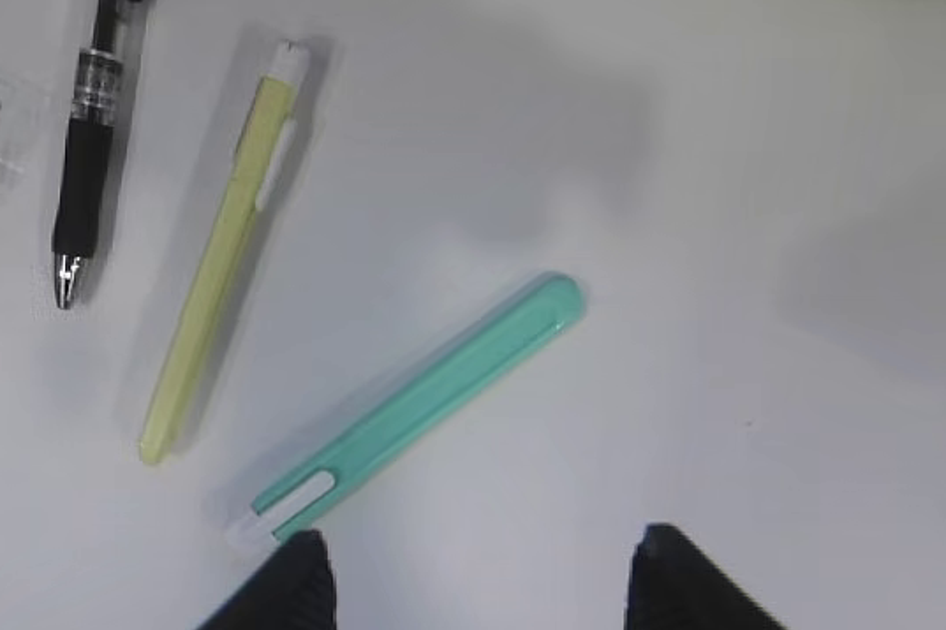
Does the teal knife located at 420,407 appear on the left or right relative to the tool tip? Format: JSON

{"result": "left"}

How far must you still advance to be level with the teal knife located at 420,407, in centimeters? Round it. Format: JSON

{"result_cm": 13}

